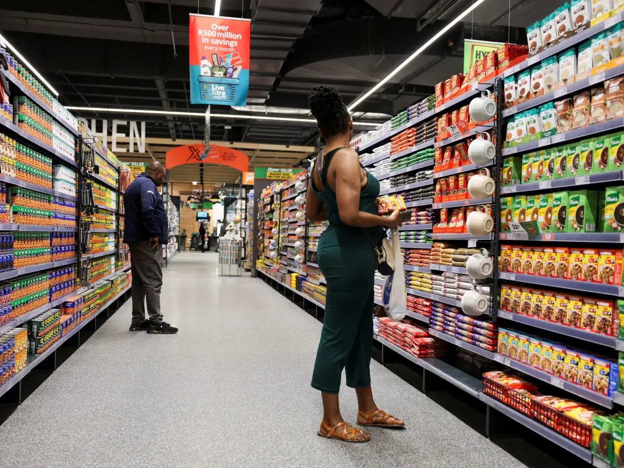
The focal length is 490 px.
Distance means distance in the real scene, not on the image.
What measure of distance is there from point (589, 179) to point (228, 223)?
90.3ft

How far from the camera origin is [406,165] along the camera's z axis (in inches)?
168

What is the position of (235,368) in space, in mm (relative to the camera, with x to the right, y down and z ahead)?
(-632, 1117, 4068)

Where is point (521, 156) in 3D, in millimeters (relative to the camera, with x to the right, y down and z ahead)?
(1213, -447, 2867)

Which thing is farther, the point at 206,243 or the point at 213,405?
the point at 206,243

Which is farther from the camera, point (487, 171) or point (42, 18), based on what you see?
point (42, 18)

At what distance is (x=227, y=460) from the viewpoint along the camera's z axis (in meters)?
2.37

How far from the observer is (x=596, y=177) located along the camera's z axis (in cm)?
222

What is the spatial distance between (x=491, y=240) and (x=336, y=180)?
1.13 metres

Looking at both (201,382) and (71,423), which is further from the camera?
(201,382)

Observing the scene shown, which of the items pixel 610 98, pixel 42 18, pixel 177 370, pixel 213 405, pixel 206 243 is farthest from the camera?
pixel 206 243

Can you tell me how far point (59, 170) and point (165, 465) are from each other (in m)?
2.93

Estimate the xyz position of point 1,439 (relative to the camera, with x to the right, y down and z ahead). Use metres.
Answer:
(-1.63, 1.08, 2.55)

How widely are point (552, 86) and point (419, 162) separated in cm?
150

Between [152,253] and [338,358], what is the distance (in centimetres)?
347

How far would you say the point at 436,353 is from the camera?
366 cm

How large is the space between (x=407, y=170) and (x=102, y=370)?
118 inches

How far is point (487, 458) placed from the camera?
2.46m

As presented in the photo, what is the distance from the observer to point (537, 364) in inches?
101

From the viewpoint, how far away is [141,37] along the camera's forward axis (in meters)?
9.45

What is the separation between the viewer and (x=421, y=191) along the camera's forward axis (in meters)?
4.01

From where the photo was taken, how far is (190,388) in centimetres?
351

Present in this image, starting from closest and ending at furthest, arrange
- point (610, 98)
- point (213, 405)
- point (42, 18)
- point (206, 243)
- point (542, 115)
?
1. point (610, 98)
2. point (542, 115)
3. point (213, 405)
4. point (42, 18)
5. point (206, 243)
